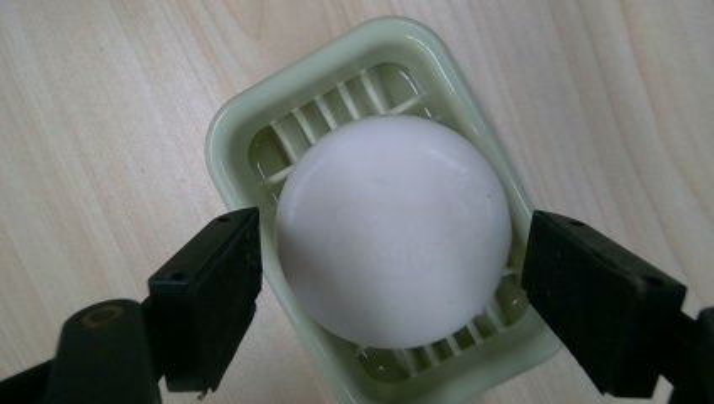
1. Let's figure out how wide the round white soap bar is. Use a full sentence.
The real width of the round white soap bar is roughly 2.5 inches.
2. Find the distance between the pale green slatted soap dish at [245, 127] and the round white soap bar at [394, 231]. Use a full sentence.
Measured in 3D, the distance from the pale green slatted soap dish to the round white soap bar is 2.3 inches.
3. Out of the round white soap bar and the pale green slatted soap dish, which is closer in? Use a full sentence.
Measured from the camera, the closer of the round white soap bar and the pale green slatted soap dish is the round white soap bar.
